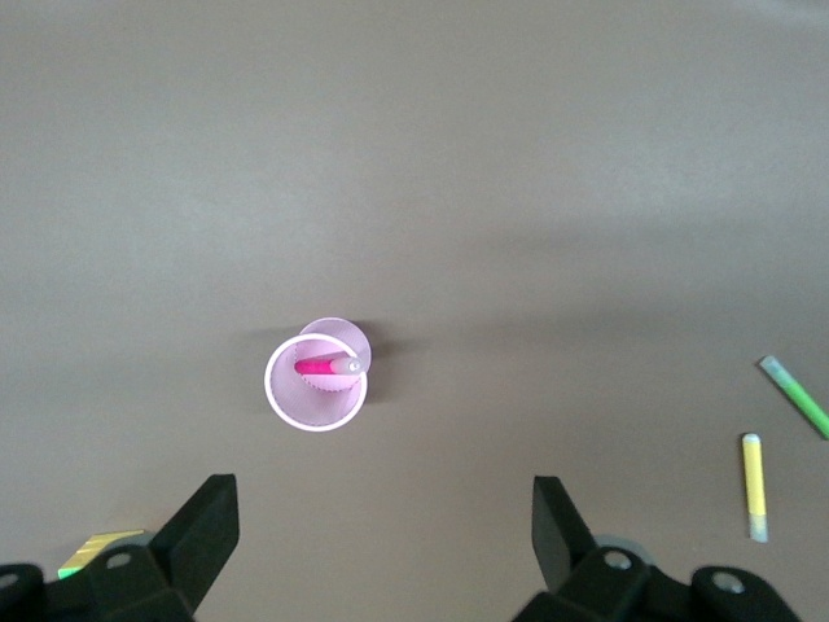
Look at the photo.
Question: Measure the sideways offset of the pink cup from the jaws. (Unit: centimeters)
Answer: 9.7 left

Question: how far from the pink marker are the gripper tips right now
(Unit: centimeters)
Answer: 28.2

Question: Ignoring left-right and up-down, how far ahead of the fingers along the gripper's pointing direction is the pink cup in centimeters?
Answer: 34.0

